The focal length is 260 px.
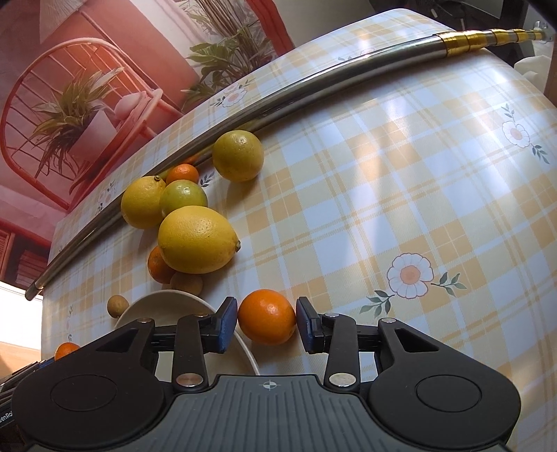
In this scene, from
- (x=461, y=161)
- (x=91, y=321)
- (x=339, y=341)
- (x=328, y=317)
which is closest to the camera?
(x=339, y=341)

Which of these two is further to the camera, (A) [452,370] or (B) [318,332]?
(B) [318,332]

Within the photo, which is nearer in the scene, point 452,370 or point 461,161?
point 452,370

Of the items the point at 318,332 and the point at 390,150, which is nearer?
the point at 318,332

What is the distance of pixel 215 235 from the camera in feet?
0.603

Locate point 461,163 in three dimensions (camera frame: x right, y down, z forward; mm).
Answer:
(147, -60, 148)

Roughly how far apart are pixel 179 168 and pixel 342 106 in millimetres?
173

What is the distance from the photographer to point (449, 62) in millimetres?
173

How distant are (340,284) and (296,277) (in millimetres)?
33

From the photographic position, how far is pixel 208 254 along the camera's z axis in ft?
0.604

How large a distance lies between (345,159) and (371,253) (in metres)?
0.083

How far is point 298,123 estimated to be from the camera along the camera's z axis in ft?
0.769

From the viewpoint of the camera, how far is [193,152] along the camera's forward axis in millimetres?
259

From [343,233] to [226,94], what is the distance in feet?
0.911

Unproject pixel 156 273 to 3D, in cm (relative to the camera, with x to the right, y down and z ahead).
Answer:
(-9.8, 2.6, 21.8)

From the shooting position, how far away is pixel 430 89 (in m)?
0.177

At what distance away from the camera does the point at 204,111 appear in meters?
0.334

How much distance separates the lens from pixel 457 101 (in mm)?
161

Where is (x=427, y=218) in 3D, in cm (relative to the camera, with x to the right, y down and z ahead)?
(11.0, -1.7, 15.2)

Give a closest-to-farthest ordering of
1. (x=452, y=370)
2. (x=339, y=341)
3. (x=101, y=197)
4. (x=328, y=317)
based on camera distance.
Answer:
(x=452, y=370)
(x=339, y=341)
(x=328, y=317)
(x=101, y=197)

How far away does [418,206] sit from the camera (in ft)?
0.516

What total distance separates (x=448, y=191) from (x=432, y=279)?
6.5 centimetres

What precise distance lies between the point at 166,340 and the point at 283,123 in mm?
230
